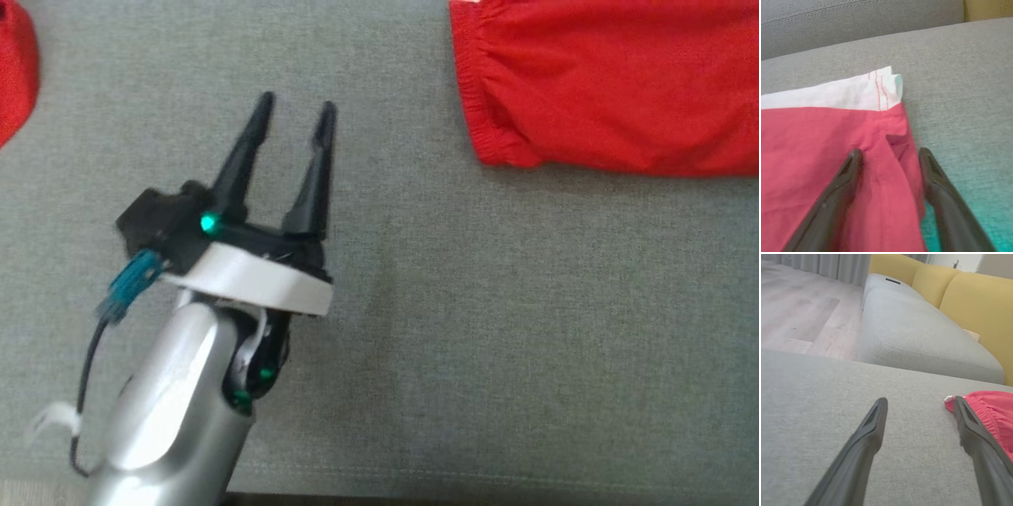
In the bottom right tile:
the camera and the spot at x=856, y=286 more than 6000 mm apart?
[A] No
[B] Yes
[A]
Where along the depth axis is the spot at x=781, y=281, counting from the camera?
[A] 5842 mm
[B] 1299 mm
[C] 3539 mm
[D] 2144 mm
[D]
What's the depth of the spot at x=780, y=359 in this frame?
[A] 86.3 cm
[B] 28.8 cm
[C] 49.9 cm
[B]
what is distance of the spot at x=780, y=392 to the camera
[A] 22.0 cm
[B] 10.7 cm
[A]
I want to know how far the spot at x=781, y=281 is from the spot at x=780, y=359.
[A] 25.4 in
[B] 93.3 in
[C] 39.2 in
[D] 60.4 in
[B]
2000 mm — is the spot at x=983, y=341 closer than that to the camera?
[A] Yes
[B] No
[A]
